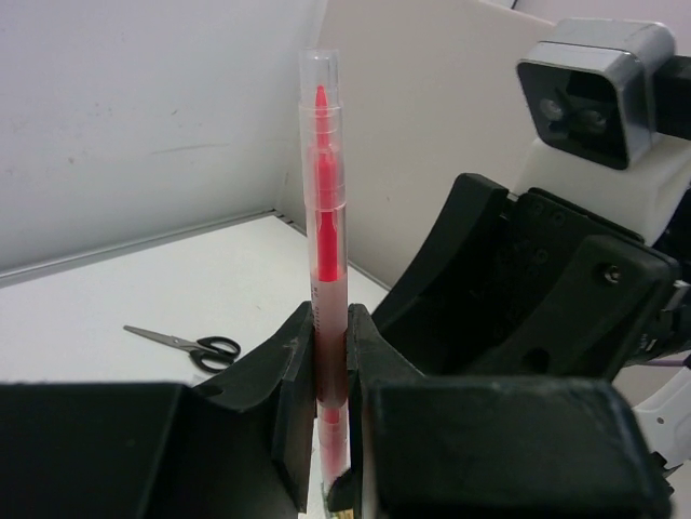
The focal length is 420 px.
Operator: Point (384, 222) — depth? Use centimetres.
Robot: about 92 centimeters
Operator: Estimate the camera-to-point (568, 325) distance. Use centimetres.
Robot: about 12 centimeters
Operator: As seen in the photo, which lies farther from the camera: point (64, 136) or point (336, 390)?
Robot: point (64, 136)
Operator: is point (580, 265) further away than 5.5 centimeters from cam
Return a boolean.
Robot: true
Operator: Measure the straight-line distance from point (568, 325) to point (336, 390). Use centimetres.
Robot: about 7 centimeters
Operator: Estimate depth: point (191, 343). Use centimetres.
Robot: about 57 centimeters
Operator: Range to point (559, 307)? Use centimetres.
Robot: about 13 centimeters
